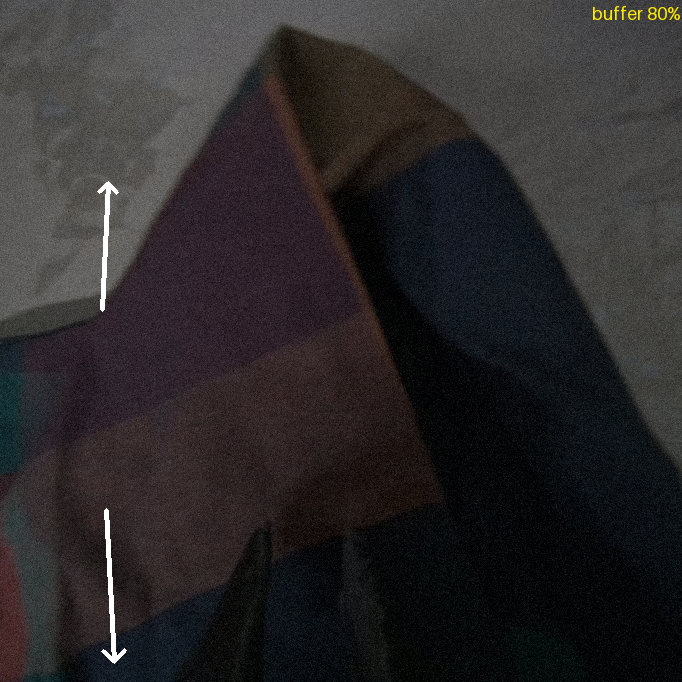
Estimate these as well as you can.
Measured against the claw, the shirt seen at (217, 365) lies left.
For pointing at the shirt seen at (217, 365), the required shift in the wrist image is up.
